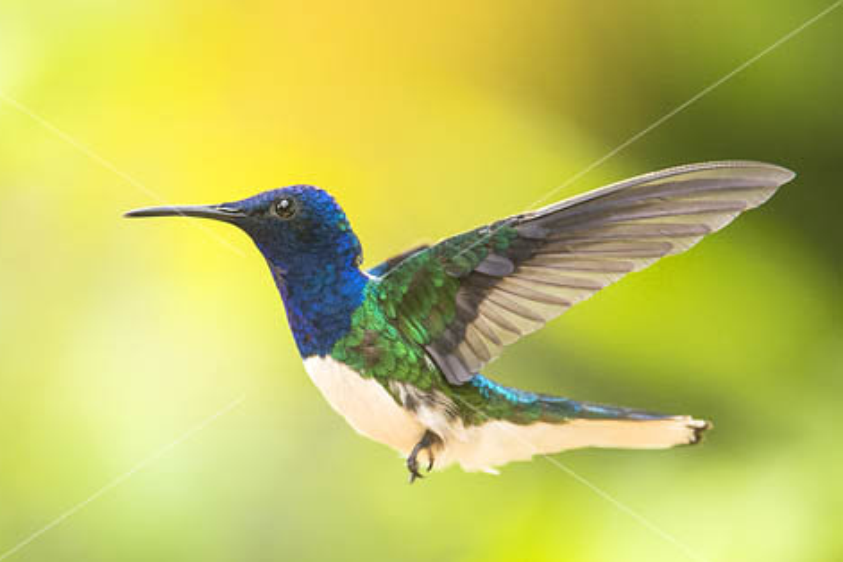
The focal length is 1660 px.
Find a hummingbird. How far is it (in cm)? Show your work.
Location: (475, 306)
Edges: (126, 215), (791, 178)
Span in pixels = √((791 - 126)² + (215 - 178)²) = 666 px
Actual span ≈ 10.5 cm
Distance from the camera = focal length · actual span / span in pixels = 1660 · 10.5 / 666 = 26.2 cm
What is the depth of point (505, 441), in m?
0.285
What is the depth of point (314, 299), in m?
0.260
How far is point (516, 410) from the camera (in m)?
0.290
